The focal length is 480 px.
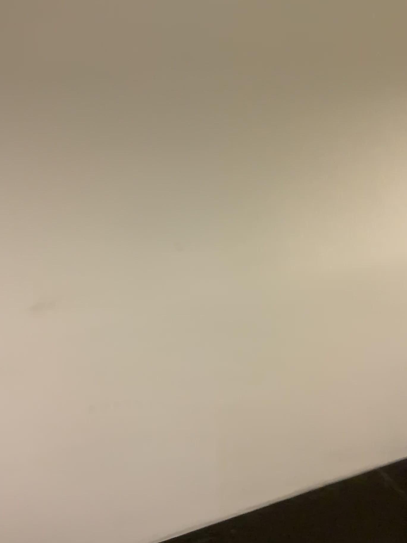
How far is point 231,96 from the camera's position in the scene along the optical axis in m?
1.25

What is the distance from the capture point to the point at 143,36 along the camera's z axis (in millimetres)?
1121

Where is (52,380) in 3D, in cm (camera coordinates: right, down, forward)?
(-42, 30, 134)

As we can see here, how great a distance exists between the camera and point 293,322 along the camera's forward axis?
1.58 m

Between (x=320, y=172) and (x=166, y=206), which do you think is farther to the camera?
(x=320, y=172)

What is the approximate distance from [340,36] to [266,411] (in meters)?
1.19

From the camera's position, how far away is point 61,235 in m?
1.21

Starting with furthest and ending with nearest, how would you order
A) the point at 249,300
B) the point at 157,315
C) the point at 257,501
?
the point at 257,501 → the point at 249,300 → the point at 157,315

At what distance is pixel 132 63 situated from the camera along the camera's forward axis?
3.72 ft

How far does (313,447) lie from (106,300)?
102 cm

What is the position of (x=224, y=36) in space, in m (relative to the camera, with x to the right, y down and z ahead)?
(0.05, -0.59, 1.19)

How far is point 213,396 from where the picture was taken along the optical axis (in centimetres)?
155

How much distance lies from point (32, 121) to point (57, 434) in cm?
88

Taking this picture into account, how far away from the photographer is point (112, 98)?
3.75 feet

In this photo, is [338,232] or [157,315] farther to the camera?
[338,232]

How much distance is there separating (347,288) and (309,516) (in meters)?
0.85

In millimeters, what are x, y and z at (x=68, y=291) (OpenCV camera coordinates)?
(-360, 52, 1267)

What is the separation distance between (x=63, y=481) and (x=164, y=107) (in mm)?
1136

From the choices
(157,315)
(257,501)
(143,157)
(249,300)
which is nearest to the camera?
(143,157)

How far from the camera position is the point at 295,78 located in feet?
4.28

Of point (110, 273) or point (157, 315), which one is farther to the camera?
point (157, 315)

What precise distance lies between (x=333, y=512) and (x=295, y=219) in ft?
3.59

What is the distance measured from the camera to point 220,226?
1366mm
